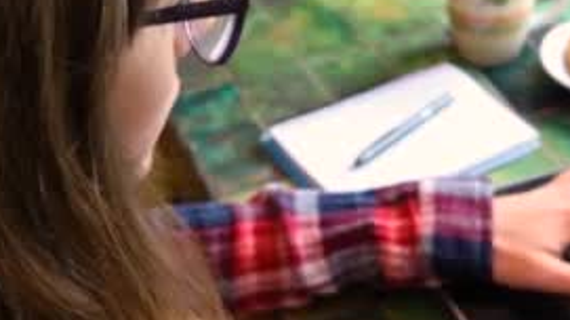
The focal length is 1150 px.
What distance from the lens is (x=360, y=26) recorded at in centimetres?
103

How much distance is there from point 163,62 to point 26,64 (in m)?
0.09

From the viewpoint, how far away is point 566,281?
0.71 m

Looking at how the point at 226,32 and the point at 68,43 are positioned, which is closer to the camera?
the point at 68,43

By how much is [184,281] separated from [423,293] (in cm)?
17

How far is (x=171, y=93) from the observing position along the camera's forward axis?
583 mm

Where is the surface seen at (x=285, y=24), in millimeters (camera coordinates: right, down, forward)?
(0, -122, 1038)

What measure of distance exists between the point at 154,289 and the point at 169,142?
14.9 inches

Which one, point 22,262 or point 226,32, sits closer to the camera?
point 22,262

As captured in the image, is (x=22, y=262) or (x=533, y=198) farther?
(x=533, y=198)

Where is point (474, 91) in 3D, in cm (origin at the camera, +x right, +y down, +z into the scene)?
(15, -6, 93)

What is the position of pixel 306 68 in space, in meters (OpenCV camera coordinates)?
(0.02, -0.08, 0.98)

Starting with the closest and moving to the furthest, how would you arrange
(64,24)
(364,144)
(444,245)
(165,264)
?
(64,24)
(165,264)
(444,245)
(364,144)

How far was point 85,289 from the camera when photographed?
1.85ft

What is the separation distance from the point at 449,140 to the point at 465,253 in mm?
162

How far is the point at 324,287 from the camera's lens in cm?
77

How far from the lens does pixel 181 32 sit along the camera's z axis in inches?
22.9

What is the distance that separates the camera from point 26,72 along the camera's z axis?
48cm

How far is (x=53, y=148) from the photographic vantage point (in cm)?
50

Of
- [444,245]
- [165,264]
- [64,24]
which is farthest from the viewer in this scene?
[444,245]

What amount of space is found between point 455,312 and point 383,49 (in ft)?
1.08

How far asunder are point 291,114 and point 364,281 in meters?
0.21

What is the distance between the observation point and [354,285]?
77 cm
